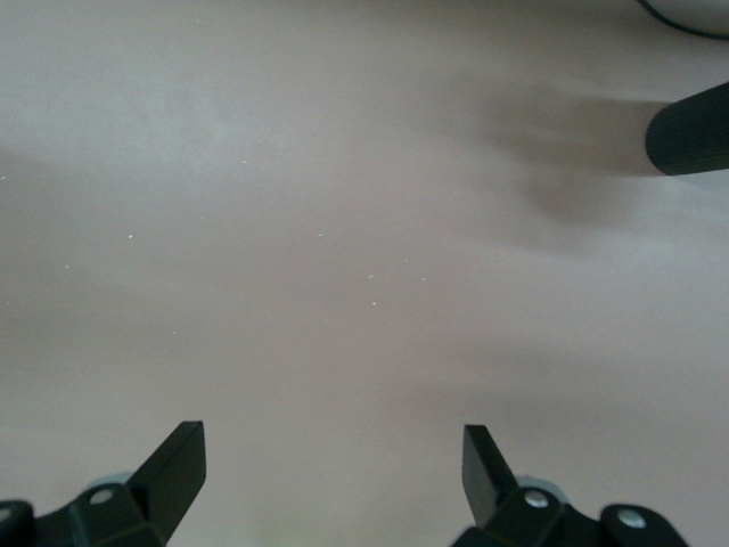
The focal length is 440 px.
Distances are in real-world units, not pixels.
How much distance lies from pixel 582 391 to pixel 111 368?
0.69m

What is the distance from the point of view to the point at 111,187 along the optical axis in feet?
1.97

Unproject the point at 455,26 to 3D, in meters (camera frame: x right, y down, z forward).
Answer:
(0.113, -0.321, 0.566)

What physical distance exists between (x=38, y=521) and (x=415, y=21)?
2.028ft

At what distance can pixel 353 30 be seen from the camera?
0.57 metres

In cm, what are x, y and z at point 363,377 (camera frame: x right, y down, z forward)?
(-0.5, 14.8, 63.6)

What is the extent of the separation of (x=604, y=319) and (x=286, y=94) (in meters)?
0.54

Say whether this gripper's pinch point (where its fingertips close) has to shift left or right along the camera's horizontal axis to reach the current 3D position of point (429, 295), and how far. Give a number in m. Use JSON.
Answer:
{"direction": "right", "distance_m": 0.098}

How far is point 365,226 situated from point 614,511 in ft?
1.72

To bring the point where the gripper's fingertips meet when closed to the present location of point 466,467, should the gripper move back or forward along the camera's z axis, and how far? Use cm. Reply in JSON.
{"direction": "back", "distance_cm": 2.2}

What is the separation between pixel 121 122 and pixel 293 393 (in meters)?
0.44

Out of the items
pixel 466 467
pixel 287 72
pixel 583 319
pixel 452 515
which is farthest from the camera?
pixel 452 515

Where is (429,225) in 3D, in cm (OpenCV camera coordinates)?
(8.6, -6.9, 60.3)

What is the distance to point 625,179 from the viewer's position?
0.59 meters

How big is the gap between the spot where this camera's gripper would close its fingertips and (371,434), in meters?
0.52

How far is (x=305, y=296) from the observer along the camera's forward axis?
620mm

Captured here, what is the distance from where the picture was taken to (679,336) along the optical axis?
2.039ft

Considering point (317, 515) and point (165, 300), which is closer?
point (165, 300)

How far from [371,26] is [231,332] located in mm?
454

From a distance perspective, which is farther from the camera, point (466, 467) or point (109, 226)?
point (109, 226)

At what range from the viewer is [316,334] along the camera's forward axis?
0.63 meters

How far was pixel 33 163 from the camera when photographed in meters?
0.60

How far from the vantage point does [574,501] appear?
0.66 meters

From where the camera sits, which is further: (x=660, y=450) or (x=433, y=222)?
(x=660, y=450)

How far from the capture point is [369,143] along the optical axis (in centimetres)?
58.8

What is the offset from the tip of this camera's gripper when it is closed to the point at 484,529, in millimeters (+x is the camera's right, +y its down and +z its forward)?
(34, -9, -76)

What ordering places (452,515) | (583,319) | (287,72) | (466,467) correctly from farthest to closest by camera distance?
(452,515)
(583,319)
(287,72)
(466,467)
